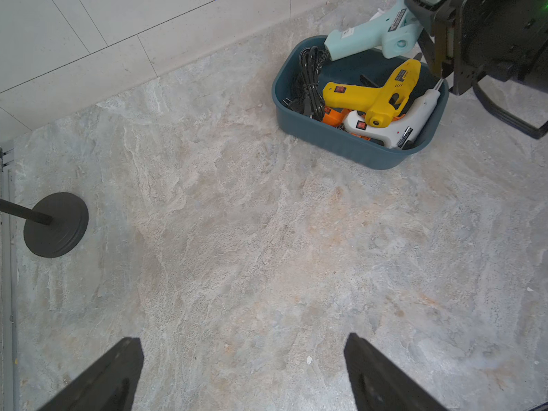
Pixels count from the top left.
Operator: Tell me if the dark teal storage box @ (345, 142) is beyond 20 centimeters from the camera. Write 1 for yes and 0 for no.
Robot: 1
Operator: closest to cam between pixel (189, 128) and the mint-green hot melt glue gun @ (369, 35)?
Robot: The mint-green hot melt glue gun @ (369, 35)
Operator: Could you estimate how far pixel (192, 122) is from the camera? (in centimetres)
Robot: Approx. 43.4 centimeters
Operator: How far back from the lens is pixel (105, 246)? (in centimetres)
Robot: Approx. 34.9 centimeters
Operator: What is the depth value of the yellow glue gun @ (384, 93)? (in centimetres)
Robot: Approx. 38.1 centimeters
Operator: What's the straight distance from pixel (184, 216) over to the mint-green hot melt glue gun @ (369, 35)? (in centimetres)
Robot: Approx. 37.8 centimeters
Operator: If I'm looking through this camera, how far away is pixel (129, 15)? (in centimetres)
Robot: Approx. 39.1 centimeters
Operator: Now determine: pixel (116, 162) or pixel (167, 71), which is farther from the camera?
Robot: Pixel (167, 71)
